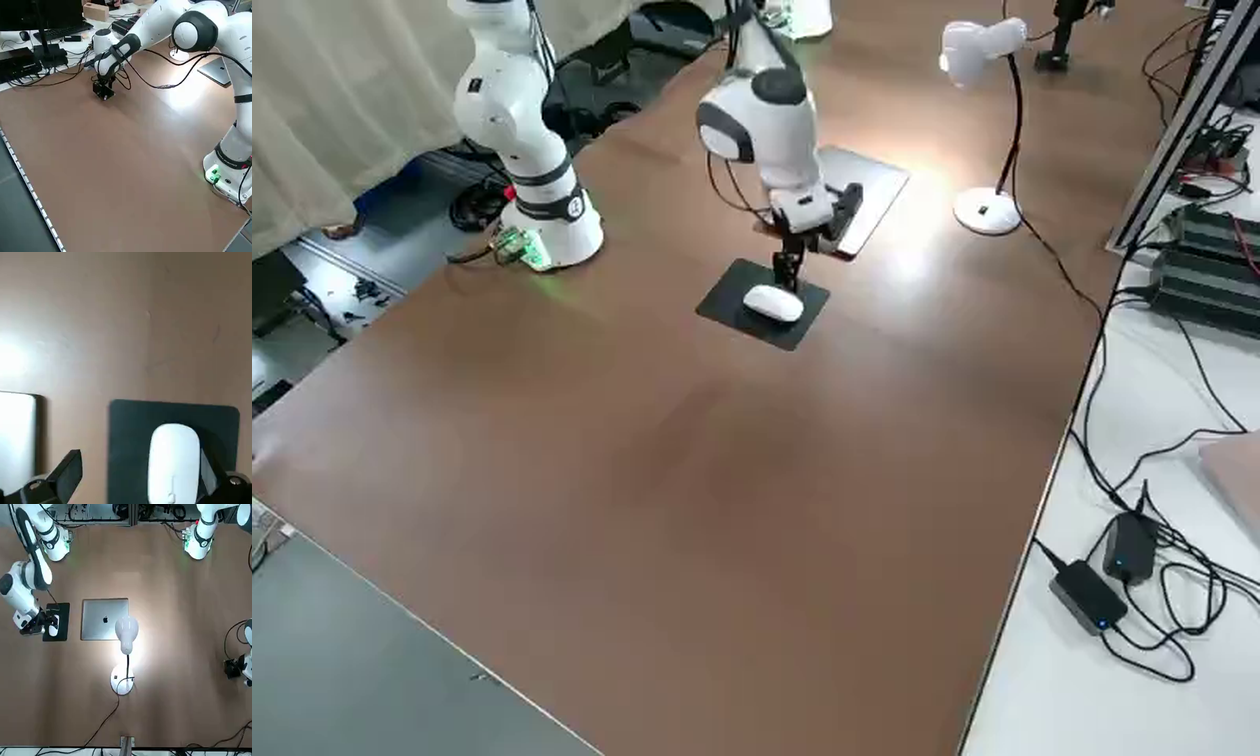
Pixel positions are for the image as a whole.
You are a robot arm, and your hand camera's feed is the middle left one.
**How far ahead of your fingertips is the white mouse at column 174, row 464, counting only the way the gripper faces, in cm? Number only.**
7.2

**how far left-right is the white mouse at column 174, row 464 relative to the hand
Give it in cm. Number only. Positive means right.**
+3.1

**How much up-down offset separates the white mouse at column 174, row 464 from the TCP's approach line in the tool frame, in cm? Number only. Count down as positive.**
+5.3

